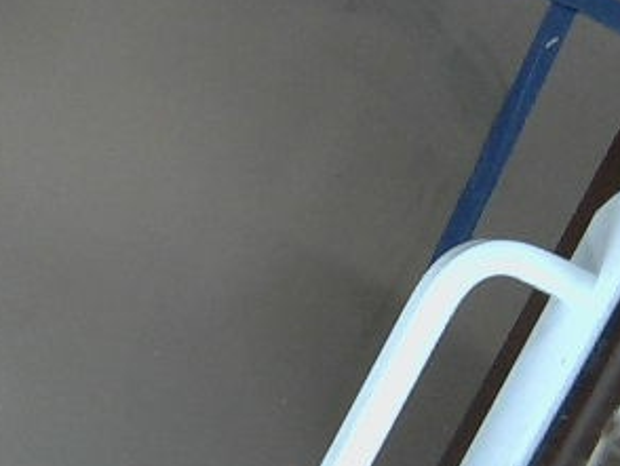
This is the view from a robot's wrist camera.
The estimated depth of the spot at pixel [521, 106] from the camera is 14 in.
The direct distance between the spot at pixel [551, 142] and the spot at pixel [218, 254] works out to 5 in.
The distance between the lens and the spot at pixel [325, 68] is 14 in.
Looking at the spot at pixel [511, 161] and the spot at pixel [408, 363], what sits nearer the lens is the spot at pixel [408, 363].
As far as I can tell, the spot at pixel [355, 327] is 14 in from the camera.
